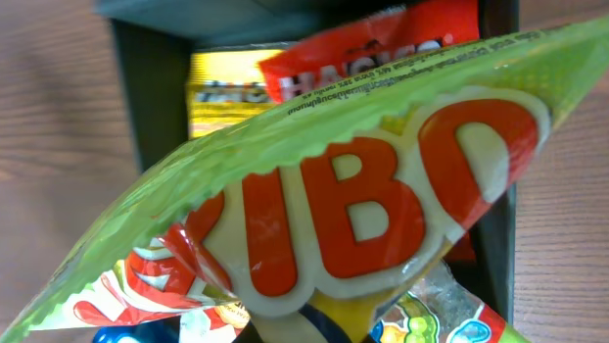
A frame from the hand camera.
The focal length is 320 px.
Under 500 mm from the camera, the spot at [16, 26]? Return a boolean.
True
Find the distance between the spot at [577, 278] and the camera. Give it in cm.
20.1
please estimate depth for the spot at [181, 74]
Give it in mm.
222
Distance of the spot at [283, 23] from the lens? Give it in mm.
213
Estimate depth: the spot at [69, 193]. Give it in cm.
32.3
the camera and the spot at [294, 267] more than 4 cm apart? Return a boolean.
True
